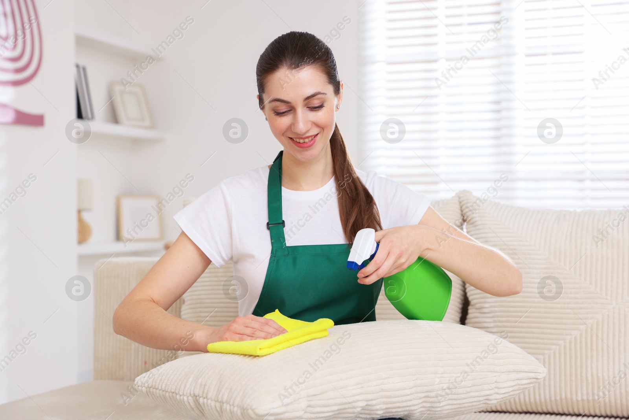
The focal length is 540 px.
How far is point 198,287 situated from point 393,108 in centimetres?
202

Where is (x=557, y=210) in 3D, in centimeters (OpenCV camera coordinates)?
(64, 0, 142)

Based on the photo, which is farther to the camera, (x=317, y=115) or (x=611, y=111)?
(x=611, y=111)

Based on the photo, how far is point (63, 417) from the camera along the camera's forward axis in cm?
118

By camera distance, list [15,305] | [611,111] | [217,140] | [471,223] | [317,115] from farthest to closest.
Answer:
1. [217,140]
2. [611,111]
3. [15,305]
4. [471,223]
5. [317,115]

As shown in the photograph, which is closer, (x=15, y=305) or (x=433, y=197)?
(x=15, y=305)

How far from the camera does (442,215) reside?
1.41 meters

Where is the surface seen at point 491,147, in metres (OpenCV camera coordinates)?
(0.97, -0.34, 3.00)

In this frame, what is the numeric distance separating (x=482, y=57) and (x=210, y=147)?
1667 millimetres

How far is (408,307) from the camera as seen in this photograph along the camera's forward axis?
104cm

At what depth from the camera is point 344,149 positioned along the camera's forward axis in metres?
1.35

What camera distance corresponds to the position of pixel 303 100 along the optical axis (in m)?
1.17

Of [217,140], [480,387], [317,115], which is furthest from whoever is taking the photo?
[217,140]

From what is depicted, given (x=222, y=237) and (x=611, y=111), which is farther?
(x=611, y=111)

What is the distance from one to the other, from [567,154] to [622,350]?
188 centimetres

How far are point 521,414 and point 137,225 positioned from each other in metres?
2.68

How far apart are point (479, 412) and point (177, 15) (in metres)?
3.00

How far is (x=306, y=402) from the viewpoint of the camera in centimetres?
77

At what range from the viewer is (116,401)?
1.31 m

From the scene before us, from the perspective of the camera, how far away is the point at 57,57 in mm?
2525

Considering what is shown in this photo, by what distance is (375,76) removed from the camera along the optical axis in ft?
10.3

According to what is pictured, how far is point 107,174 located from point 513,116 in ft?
7.83

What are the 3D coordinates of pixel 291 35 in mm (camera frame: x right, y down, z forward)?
(-52, -390, 1218)
